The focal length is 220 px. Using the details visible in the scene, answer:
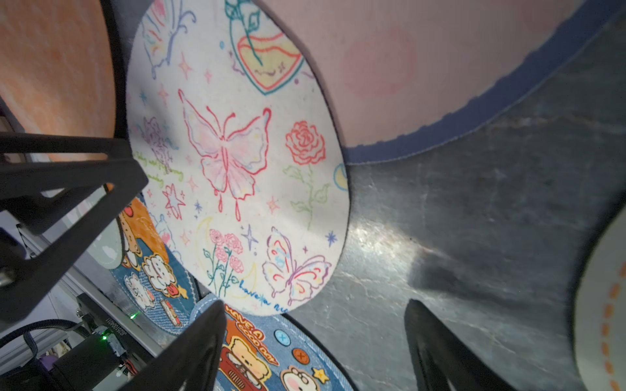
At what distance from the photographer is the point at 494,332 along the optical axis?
0.093 meters

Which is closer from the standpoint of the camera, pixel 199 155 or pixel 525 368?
pixel 525 368

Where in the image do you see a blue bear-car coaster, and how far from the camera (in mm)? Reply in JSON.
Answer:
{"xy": [270, 354], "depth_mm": 172}

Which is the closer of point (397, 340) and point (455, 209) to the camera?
point (455, 209)

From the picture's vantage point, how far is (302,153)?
0.103m

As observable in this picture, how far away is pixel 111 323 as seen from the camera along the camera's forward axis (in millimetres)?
337

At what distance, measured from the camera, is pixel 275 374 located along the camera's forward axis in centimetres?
17.9

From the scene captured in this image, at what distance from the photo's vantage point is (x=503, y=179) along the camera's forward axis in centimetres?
7.5

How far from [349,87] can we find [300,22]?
1.17 inches

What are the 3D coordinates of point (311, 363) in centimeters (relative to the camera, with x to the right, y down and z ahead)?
(-0.1, 11.1, 15.2)

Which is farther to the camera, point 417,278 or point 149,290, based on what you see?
point 149,290

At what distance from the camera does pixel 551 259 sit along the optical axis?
7.6cm

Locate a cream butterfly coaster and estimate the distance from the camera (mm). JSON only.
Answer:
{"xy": [237, 162], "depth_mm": 122}

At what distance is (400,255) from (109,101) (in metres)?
0.196

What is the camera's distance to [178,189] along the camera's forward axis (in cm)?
15.3

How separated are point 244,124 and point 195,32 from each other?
4.6 cm

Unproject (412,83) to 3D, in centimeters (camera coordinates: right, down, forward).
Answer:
(3.5, -3.5, 7.6)

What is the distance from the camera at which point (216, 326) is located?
9.0cm

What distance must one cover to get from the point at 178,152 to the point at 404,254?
14.3cm
